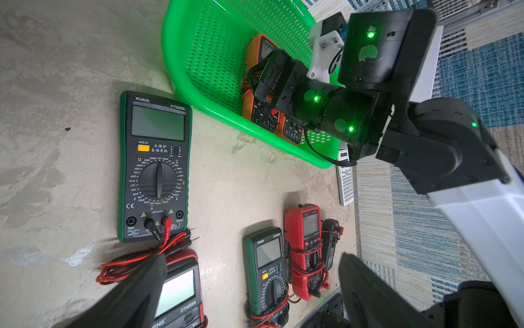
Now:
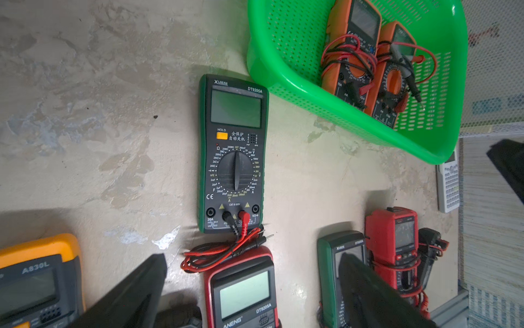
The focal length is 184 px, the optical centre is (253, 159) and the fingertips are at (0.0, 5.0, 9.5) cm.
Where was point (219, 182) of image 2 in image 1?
[141, 191]
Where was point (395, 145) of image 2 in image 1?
[299, 157]
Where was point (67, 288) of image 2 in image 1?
out of view
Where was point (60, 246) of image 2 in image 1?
out of view
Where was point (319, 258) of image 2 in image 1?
[245, 254]
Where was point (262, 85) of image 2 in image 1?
[185, 103]
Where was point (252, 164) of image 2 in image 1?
[176, 173]
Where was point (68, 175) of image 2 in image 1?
out of view
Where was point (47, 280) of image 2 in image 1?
out of view
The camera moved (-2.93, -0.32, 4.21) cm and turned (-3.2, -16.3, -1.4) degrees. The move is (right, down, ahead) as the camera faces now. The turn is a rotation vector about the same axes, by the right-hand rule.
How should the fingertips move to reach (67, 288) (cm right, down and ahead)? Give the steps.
In image 1: out of view, so can't triangulate
Estimated depth ≈ 14.9 cm
Right of the camera ≈ -15.1 cm
Down from the camera ≈ 9.9 cm
Offset = (right, down, depth) - fingertips = (-15.1, 9.9, 14.9) - (0.0, 5.0, 9.5) = (-15.1, 4.9, 5.4) cm
Would closing now pinch that exact spot? no
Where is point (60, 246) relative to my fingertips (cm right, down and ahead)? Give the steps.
In image 1: out of view, so can't triangulate
Estimated depth ≈ 14.8 cm
Right of the camera ≈ -15.6 cm
Down from the camera ≈ 6.6 cm
Offset = (right, down, depth) - fingertips = (-15.6, 6.6, 14.8) - (0.0, 5.0, 9.5) = (-15.6, 1.6, 5.3) cm
Would closing now pinch that exact spot? no
